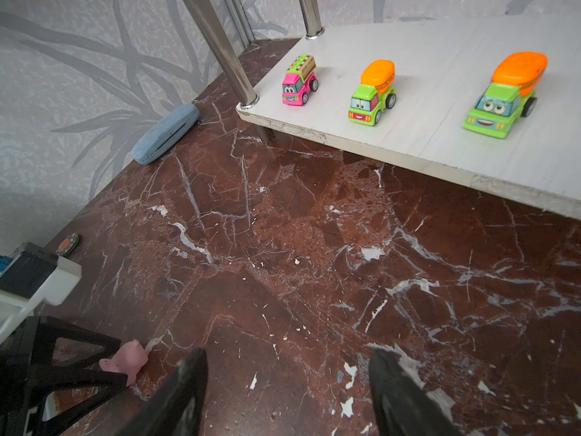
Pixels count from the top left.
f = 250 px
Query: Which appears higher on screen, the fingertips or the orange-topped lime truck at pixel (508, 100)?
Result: the orange-topped lime truck at pixel (508, 100)
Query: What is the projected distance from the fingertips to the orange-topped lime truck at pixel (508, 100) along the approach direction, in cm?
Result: roughly 12.0 centimeters
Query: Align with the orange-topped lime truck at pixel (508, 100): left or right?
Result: right
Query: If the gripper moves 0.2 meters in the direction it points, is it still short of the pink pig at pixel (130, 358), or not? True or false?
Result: false
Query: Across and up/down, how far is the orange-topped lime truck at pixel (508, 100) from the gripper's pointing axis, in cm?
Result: 15.5 centimeters right and 8.0 centimeters up
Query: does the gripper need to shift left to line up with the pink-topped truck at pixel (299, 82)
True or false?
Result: false
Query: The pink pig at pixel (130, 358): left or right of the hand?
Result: left
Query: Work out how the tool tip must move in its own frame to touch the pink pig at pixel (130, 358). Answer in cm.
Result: 16.0 centimeters left, 15.1 centimeters down and 11.0 centimeters forward
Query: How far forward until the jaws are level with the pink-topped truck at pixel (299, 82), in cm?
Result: roughly 26.2 centimeters
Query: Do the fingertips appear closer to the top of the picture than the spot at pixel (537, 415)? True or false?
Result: true
